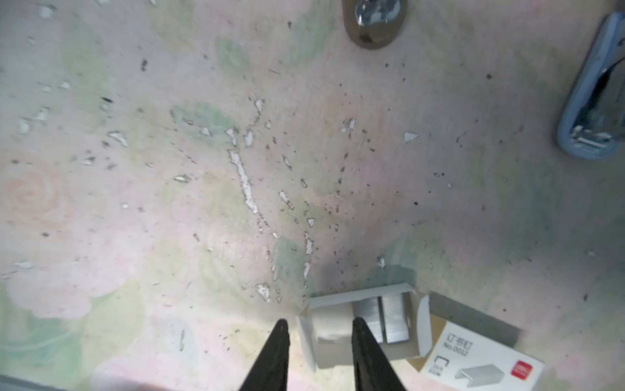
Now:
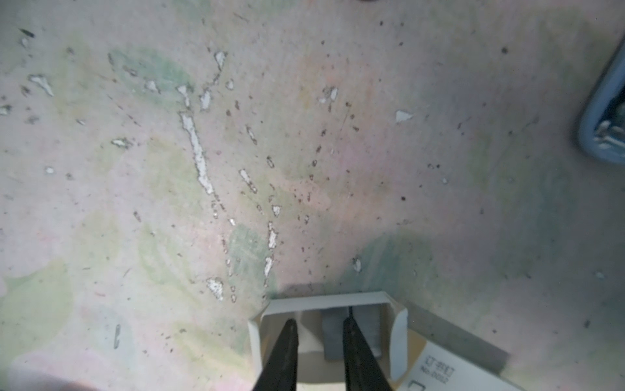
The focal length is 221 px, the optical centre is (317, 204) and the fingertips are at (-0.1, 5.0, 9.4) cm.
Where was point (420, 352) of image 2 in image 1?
[441, 331]
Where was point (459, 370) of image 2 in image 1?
[476, 344]
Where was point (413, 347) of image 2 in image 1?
[436, 327]
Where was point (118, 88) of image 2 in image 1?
[179, 136]
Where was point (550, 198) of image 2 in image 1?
[540, 192]
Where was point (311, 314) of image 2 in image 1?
[346, 306]
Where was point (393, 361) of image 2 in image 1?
[420, 340]
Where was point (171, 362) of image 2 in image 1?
[228, 359]
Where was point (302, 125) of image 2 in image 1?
[328, 151]
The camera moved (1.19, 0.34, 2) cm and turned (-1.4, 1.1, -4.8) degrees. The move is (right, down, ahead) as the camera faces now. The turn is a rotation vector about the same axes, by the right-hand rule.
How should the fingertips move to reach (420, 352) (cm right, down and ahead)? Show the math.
Match in image 1: (441, 331)
Lens distortion: small
Without the rotation = (441, 331) rotated by (1.4, -1.1, 4.8) degrees = (423, 332)
Shift in y = 332 − 352 = -20 px
Pixels from centre = 332 − 204 = 128 px
Depth = (focal length × move down − pixels from centre × move ahead) ÷ shift = (221 × 0.34 − 128 × 2) ÷ (-20) = (75.14 − 256) ÷ (-20) = -180.86 ÷ (-20) = 9.0 cm
Right of the camera ≈ 4.2 cm
Down from the camera ≈ 5.7 cm
From the fingertips = (right, down, depth) − fingertips = (4.2, 5.7, 9.0) − (-0.1, 5.0, 9.4) = (4.3, 0.7, -0.4) cm
If I closed now, would that point be between the fingertips? maybe
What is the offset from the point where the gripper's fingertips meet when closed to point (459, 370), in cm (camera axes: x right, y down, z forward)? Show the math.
Match in image 1: (476, 344)
Lens distortion: small
Without the rotation = (476, 344) rotated by (1.4, -1.1, 4.8) degrees = (456, 347)
Shift in y = 347 − 370 = -23 px
Pixels from centre = 347 − 204 = 143 px
Depth = (focal length × move down − pixels from centre × move ahead) ÷ shift = (221 × 0.34 − 143 × 2) ÷ (-23) = (75.14 − 286) ÷ (-23) = -210.86 ÷ (-23) = 9.2 cm
Right of the camera ≈ 5.9 cm
Down from the camera ≈ 6.5 cm
From the fingertips = (right, down, depth) − fingertips = (5.9, 6.5, 9.2) − (-0.1, 5.0, 9.4) = (6.0, 1.5, -0.2) cm
If I closed now, would that point be between the fingertips? no
